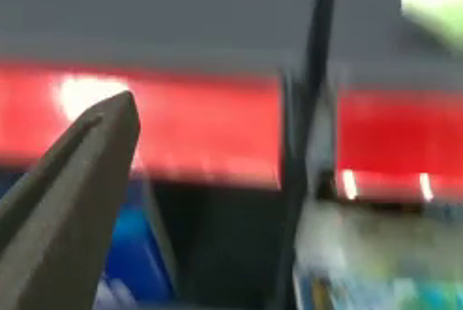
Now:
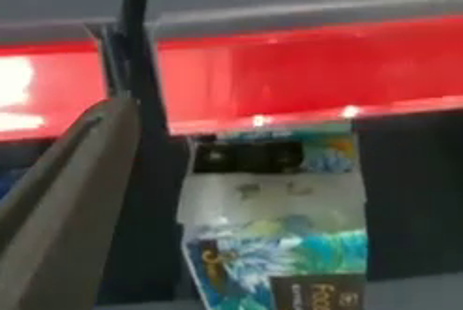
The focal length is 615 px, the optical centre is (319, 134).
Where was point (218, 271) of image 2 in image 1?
[324, 302]
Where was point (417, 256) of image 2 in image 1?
out of view
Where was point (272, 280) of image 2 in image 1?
out of view
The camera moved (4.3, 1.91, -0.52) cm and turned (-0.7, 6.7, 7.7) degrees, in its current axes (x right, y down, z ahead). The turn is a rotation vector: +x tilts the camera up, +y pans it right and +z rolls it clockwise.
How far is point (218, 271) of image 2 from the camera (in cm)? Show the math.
Match in image 1: (324, 302)
Lens distortion: small
Without the rotation = (324, 302) rotated by (0.7, -6.7, -7.7) degrees = (274, 297)
Disparity in x = 274 - 218 = 56 px
Pixels from centre = 274 - 319 = -45 px
Depth = (focal length × move right - pixels from centre × move ahead) / disparity = (615 × 4.3 - (-45) × (-0.52)) / 56 = (2644.5 - 23.4) / 56 = 2621.1 / 56 = 46.8 cm
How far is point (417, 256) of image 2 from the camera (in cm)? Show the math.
Match in image 1: out of view, so can't triangulate
Depth by eye ≈ 65.5 cm
